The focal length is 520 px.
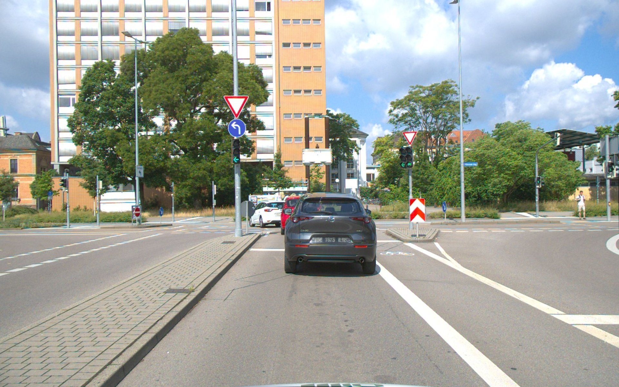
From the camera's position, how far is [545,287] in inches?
346

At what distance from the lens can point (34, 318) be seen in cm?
641

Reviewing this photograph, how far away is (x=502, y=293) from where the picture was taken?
831 centimetres

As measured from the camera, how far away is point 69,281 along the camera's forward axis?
9.42 meters

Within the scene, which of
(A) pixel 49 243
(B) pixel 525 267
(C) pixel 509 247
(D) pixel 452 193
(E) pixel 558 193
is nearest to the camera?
(B) pixel 525 267

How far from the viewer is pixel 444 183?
64552mm

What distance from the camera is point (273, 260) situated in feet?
39.7

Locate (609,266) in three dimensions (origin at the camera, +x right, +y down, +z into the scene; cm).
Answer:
(646, 159, 1140)

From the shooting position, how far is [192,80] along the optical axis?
5515cm

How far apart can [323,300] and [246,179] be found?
50.9 m

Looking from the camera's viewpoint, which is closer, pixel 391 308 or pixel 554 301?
pixel 391 308

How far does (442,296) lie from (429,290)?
0.56 m

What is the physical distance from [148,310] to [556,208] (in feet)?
158

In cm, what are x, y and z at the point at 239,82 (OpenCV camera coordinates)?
(-857, -1176, 5955)

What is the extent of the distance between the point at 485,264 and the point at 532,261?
1.47 meters

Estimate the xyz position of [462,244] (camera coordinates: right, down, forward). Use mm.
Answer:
(4551, 1591, 15981)

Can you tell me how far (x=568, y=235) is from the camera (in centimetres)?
1825

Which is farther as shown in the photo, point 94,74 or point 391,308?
point 94,74

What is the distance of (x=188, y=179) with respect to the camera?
179ft

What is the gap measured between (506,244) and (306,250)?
9145mm

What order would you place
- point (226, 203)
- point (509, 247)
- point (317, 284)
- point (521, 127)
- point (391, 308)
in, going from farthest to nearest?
point (226, 203) > point (521, 127) > point (509, 247) > point (317, 284) > point (391, 308)

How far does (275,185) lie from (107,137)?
20.4 metres

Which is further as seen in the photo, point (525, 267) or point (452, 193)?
point (452, 193)
